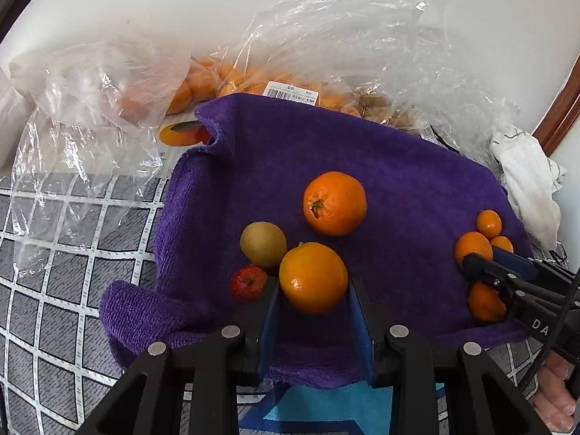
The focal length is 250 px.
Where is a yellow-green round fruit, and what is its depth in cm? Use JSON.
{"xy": [263, 238], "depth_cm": 13.3}
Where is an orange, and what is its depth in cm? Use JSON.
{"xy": [313, 277], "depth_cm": 10.4}
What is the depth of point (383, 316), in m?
0.087
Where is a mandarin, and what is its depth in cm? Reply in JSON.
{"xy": [335, 203], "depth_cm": 14.9}
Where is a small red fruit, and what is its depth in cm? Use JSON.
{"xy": [247, 283], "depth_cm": 12.1}
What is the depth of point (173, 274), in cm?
9.7
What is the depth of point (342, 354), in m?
0.099
